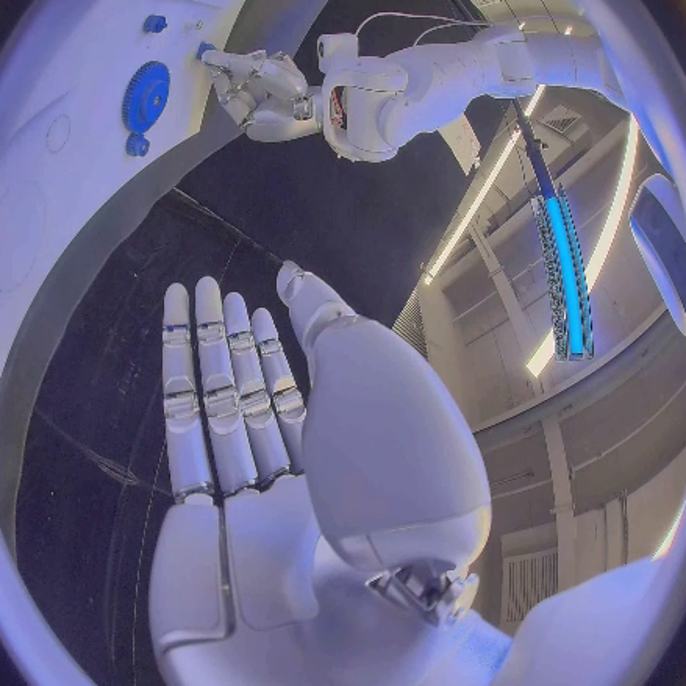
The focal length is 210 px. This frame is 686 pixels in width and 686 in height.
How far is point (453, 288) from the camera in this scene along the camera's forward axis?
2.642m

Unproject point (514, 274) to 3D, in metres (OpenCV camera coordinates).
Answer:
(2.123, -0.680, 2.058)

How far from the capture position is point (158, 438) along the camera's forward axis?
0.494 meters

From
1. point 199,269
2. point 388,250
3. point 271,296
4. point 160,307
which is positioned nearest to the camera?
point 160,307

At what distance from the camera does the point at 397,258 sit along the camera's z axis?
1.090 metres

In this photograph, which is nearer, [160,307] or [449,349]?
[160,307]

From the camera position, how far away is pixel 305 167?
0.775 meters

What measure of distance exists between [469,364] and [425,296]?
985 mm

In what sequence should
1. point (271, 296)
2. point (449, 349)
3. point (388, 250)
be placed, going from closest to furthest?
point (271, 296) < point (388, 250) < point (449, 349)

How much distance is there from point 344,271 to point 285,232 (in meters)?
0.328

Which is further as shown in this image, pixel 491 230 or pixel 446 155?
pixel 491 230

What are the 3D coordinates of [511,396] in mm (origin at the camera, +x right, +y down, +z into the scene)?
(1914, 472, 1923)

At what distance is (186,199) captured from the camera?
658 millimetres

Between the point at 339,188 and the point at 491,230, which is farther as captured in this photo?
the point at 491,230

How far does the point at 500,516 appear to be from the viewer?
136.4 cm

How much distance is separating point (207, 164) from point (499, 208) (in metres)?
3.603

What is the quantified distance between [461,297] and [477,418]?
1.274 m

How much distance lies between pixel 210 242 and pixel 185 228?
12.0 cm

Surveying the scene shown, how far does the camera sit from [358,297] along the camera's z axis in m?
1.118

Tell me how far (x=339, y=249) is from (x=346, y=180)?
0.861 feet

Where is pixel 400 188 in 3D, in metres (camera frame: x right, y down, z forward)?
(0.294, -0.619, 0.929)

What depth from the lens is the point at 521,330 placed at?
1666mm

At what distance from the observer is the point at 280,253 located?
898mm
